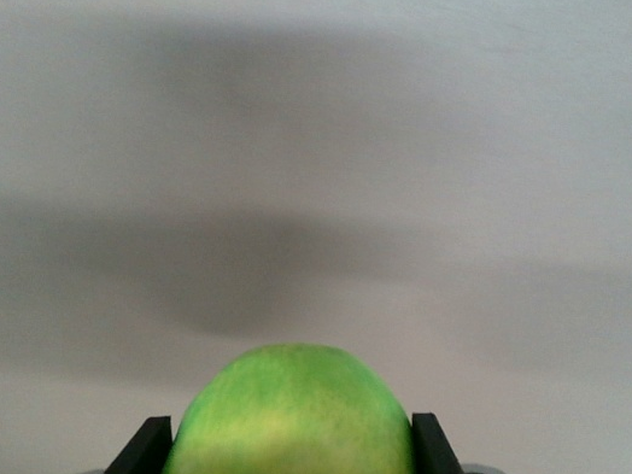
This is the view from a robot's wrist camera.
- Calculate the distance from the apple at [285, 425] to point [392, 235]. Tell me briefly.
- It's about 6.7 inches.
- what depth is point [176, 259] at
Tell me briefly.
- Estimated at 11.5 inches.
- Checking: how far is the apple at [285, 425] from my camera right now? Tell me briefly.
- About 4.7 inches from the camera.
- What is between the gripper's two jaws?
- A rounded green fruit
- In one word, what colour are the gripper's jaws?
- Black
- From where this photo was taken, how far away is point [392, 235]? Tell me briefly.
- Around 10.8 inches.
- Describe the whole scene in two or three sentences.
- A smooth, rounded green fruit with a yellowish patch sits at the bottom of the view between two black gripper fingers. Behind it is a plain pale grey surface with soft, blurry shadows across it. Nothing else stands out in the background.
